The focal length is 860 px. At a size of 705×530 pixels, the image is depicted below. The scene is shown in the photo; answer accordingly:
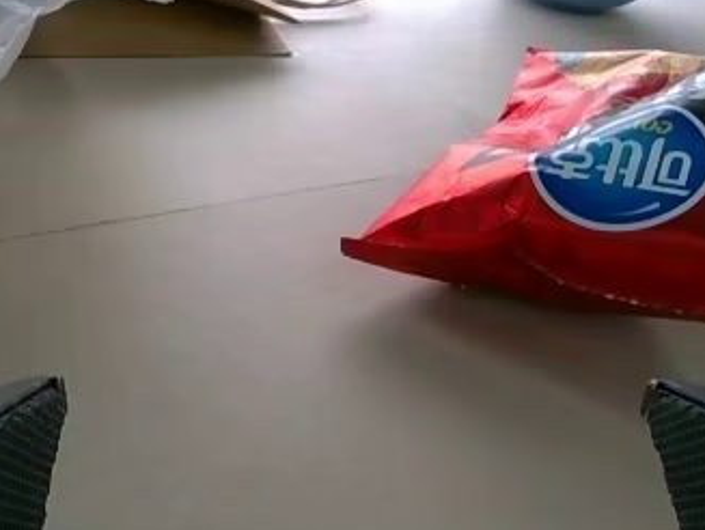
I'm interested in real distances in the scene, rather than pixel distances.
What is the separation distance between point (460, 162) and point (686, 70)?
0.09 m

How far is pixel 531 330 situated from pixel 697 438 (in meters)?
0.17

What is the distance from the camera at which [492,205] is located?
25.6 cm

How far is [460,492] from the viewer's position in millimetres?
205

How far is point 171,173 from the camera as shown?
313 millimetres

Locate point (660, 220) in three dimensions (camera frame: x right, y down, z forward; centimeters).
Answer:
(8.5, -1.2, 24.6)

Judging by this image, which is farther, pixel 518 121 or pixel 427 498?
pixel 518 121

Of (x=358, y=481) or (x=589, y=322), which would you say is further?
(x=589, y=322)

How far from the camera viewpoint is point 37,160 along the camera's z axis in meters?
0.30

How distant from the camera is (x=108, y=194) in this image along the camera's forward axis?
0.29m

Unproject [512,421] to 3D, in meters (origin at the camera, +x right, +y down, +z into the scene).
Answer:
(0.043, 0.042, 0.232)

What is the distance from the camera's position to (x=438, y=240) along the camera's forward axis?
0.26 m

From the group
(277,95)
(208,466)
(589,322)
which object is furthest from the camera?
(277,95)

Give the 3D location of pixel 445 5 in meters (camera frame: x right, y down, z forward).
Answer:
(0.057, -0.162, 0.556)

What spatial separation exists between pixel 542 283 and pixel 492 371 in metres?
0.03

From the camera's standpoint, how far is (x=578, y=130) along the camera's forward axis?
27.3 centimetres

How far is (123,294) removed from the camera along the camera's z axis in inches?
9.70

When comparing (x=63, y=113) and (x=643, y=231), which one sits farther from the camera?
(x=63, y=113)

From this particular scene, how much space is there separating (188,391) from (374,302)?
72 millimetres

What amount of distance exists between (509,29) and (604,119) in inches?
11.18

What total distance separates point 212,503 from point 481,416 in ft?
0.26

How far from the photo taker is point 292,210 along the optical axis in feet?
1.00

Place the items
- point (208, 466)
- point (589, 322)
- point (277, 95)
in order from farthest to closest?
point (277, 95) > point (589, 322) > point (208, 466)
